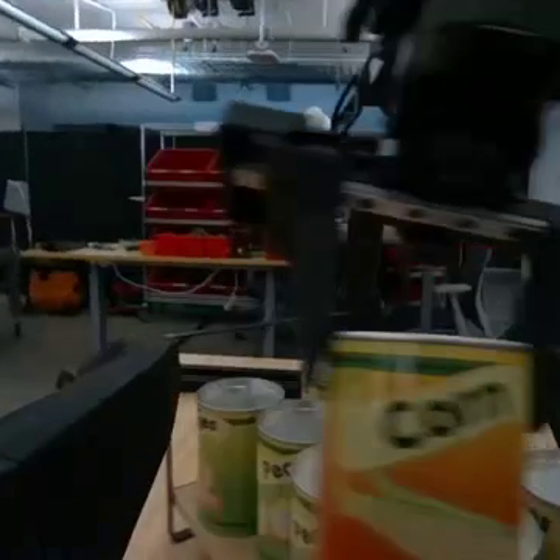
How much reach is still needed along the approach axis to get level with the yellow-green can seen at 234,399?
228 mm.
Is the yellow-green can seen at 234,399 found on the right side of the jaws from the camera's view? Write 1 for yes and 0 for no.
0
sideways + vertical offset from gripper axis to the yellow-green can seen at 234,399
Left by 79 mm; down by 153 mm.
